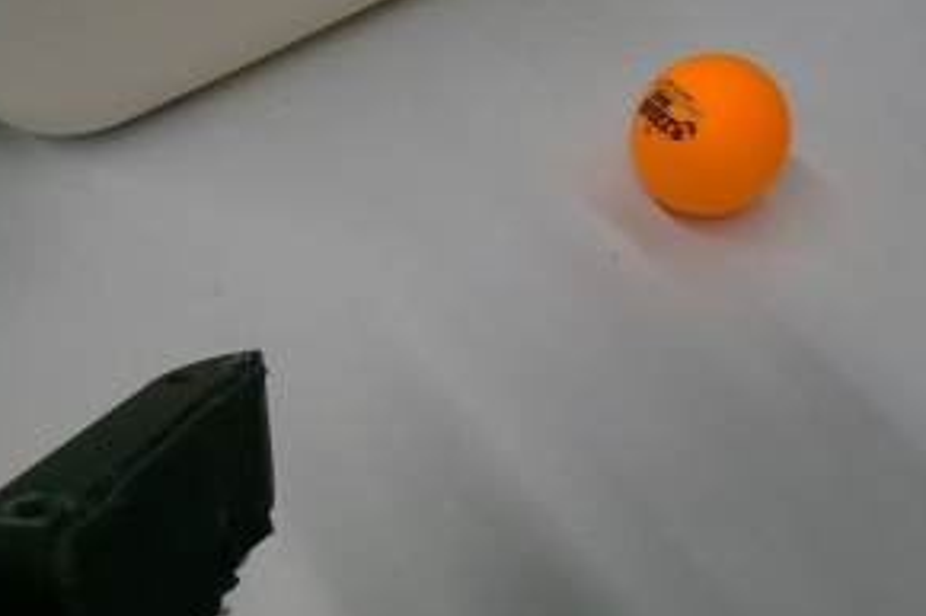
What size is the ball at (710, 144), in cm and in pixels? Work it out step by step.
Real size: about 3.9 cm
Edge pixels: (710, 55), (710, 218)
Apparent size = 218 - 55 = 163 px
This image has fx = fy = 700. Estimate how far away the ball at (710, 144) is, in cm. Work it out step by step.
Depth = focal length * real size / apparent size = 700 * 3.9 / 163 = 16.7 cm
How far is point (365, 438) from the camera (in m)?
0.159
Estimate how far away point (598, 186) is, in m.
0.197
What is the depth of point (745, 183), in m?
0.168
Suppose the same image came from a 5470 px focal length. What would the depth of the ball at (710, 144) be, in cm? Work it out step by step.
Depth = focal length * real size / apparent size = 5470 * 3.9 / 163 = 130.9 cm
